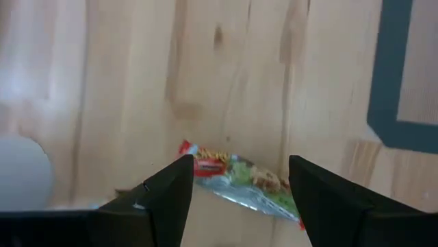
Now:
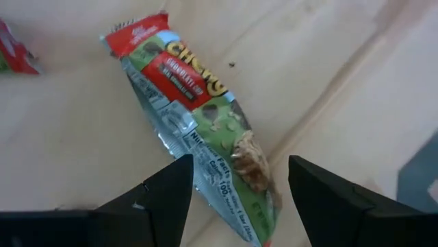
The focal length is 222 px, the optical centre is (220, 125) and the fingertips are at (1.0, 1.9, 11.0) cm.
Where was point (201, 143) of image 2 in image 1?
[237, 186]
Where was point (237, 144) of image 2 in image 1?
[252, 176]
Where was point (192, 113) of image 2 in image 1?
[224, 175]
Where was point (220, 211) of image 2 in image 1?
[272, 213]
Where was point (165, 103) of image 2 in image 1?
[209, 179]
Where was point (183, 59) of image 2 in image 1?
[204, 157]
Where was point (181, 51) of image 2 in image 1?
[200, 154]
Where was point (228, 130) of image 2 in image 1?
[244, 172]
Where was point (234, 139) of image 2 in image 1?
[249, 175]
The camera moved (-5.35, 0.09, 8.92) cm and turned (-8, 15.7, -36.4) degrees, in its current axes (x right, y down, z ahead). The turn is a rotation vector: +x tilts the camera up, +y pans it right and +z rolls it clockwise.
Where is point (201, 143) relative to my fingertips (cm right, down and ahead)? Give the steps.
In image 1: (237, 186)
Lens distortion: small
Corrected for the turn = (237, 186) rotated by (8, -15.7, 36.4) degrees = (149, 136)
Shift in x = 149 - 201 = -52 px
Pixels from centre = 149 - 220 = -71 px
Depth = (focal length * move right - pixels from centre * move ahead) / shift = (222 * (-5.35) - (-71) * 8.92) / (-52) = (-1187.7 - (-633.32)) / (-52) = -554.38 / (-52) = 10.7 cm
Right of the camera = (x - centre x) * depth / focal length = (201 - 220) * 10.7 / 222 = -0.9 cm
Down from the camera = (y - centre y) * depth / focal length = (143 - 125) * 10.7 / 222 = 0.9 cm
Offset = (right, down, depth) - fingertips = (-0.9, 0.9, 10.7) - (1.0, 1.9, 11.0) = (-1.9, -1.0, -0.3) cm
Between the fingers? maybe
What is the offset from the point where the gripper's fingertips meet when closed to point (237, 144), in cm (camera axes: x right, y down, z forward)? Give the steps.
In image 1: (252, 176)
Lens distortion: small
Corrected for the turn = (252, 176) rotated by (8, -15.7, 36.4) degrees = (168, 137)
Shift in x = 168 - 237 = -69 px
Pixels from centre = 168 - 220 = -52 px
Depth = (focal length * move right - pixels from centre * move ahead) / shift = (222 * (-5.35) - (-52) * 8.92) / (-69) = (-1187.7 - (-463.84)) / (-69) = -723.86 / (-69) = 10.5 cm
Right of the camera = (x - centre x) * depth / focal length = (237 - 220) * 10.5 / 222 = 0.8 cm
Down from the camera = (y - centre y) * depth / focal length = (144 - 125) * 10.5 / 222 = 0.9 cm
Offset = (right, down, depth) - fingertips = (0.8, 0.9, 10.5) - (1.0, 1.9, 11.0) = (-0.2, -1.0, -0.5) cm
Between the fingers? maybe
